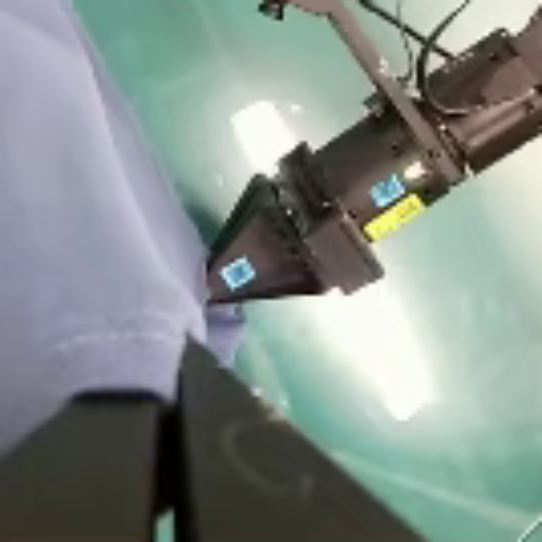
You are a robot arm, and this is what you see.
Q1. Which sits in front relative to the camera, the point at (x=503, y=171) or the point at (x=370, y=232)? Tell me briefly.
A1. Should be the point at (x=370, y=232).

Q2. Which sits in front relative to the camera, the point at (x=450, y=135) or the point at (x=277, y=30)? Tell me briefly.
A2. Should be the point at (x=450, y=135).

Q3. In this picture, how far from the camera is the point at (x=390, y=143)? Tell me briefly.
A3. Roughly 18.8 inches.

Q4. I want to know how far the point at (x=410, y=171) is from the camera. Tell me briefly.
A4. 18.7 inches or so.

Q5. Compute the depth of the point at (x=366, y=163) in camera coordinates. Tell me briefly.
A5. 18.9 inches or so.

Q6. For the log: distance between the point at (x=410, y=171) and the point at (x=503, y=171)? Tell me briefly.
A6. Around 12.7 inches, point to point.

